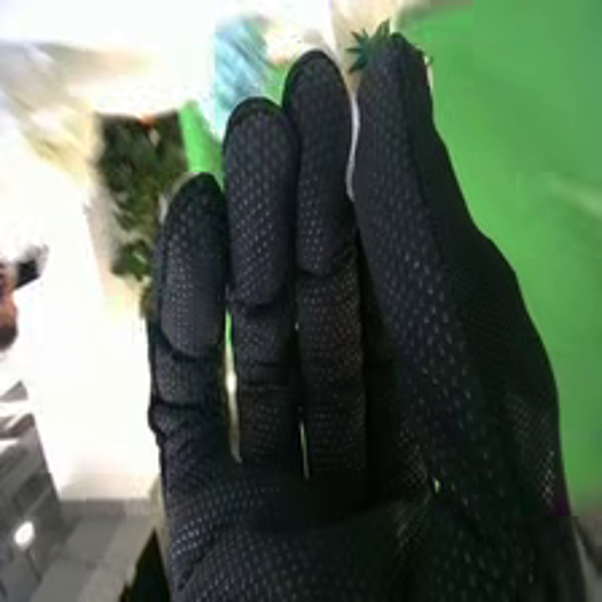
* **pixel (189, 138) observed depth (m):** 1.211
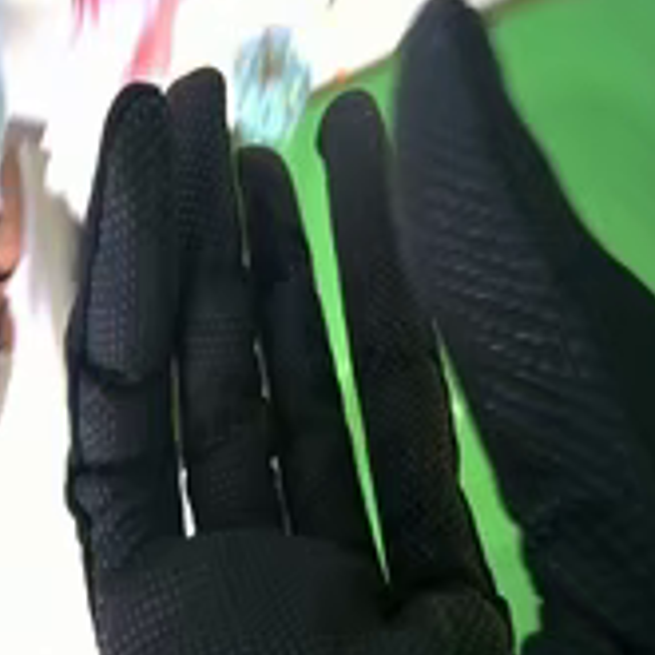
* **pixel (113, 25) observed depth (m):** 0.118
